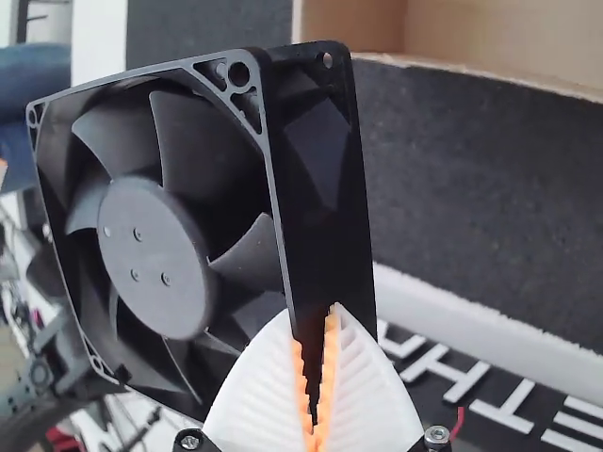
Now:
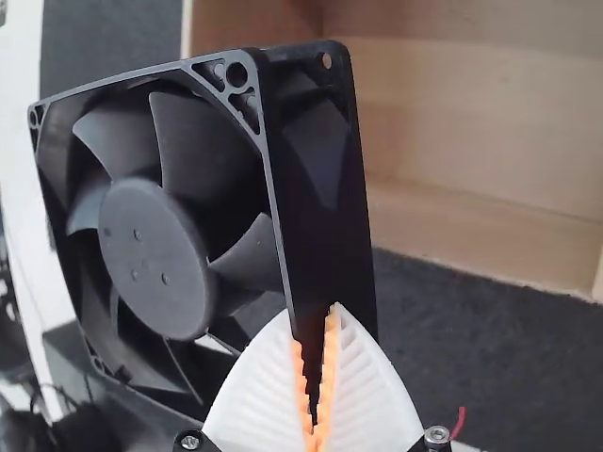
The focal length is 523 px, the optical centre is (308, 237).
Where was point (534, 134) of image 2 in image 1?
[580, 31]
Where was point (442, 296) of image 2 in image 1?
[507, 171]
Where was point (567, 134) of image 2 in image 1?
out of view
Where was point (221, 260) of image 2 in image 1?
moved
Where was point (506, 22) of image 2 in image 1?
out of view
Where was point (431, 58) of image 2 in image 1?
out of view
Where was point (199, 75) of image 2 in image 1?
on the gripper
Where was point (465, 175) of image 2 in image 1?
[526, 63]
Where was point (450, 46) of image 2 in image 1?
out of view
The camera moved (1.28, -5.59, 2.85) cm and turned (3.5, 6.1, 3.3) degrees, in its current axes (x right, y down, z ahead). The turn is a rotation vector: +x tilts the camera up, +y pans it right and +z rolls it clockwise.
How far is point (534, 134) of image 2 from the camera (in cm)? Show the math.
In image 1: (580, 31)
Lens distortion: too large to triangulate
Depth ≈ 20.5 cm
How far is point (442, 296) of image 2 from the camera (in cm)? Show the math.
In image 1: (507, 171)
Lens distortion: too large to triangulate
Depth ≈ 25.7 cm
